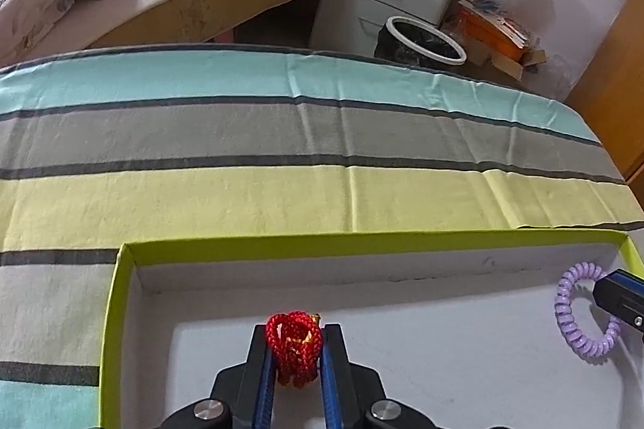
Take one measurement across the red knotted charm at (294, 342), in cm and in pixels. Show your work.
True size: about 2.4 cm
Edges: (290, 312), (302, 387)
Size in pixels = sqrt((302 - 290)^2 + (387 - 312)^2) = 76 px
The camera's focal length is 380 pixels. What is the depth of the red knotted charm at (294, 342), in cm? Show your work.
Depth = focal length * true size / size in pixels = 380 * 2.4 / 76 = 12.0 cm
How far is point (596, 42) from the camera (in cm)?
102.1
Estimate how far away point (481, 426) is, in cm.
13.1
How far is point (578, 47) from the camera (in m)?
1.081
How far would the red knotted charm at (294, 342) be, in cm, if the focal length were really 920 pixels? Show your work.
Depth = focal length * true size / size in pixels = 920 * 2.4 / 76 = 29.1 cm
